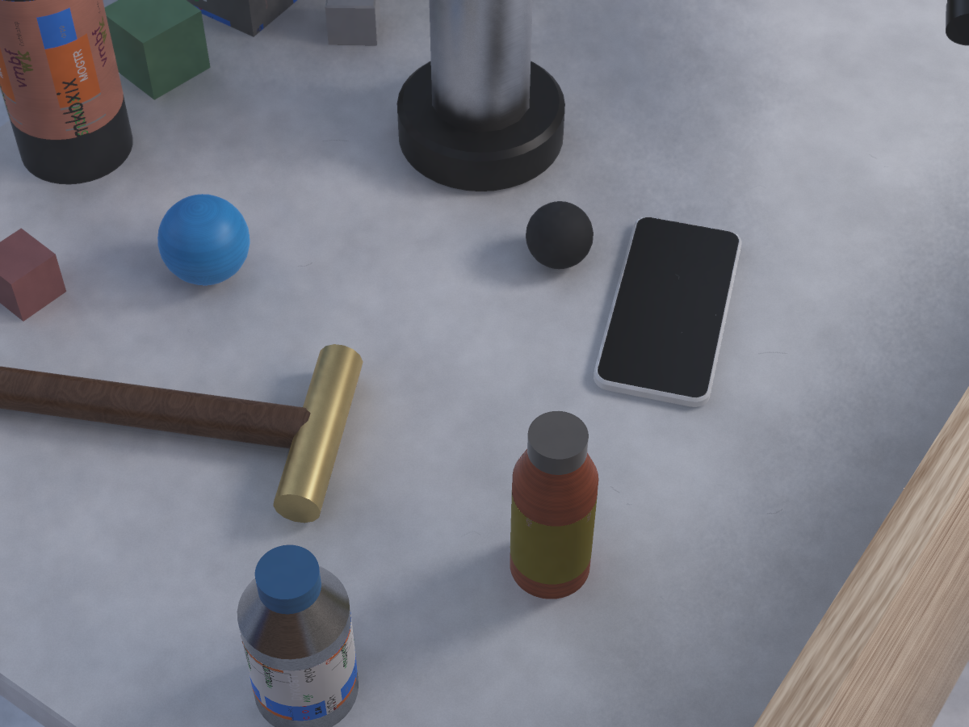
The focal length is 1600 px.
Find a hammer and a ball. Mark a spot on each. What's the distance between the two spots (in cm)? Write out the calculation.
Hammer: at (215, 418), depth ~ 91.3 cm
Ball: at (560, 235), depth ~ 98.9 cm
Gap in the image plane ~ 22.9 cm
Depth gap = 98.9 - 91.3 = 7.6 cm
Total distance = sqrt(gap in the image plane**2 + depth gap**2) = sqrt(22.9**2 + 7.6**2) = 24.1 cm
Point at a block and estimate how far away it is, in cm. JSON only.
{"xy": [157, 43], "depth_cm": 109.6}
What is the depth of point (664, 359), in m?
0.962
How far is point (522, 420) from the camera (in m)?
0.942
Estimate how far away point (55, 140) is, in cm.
103.9
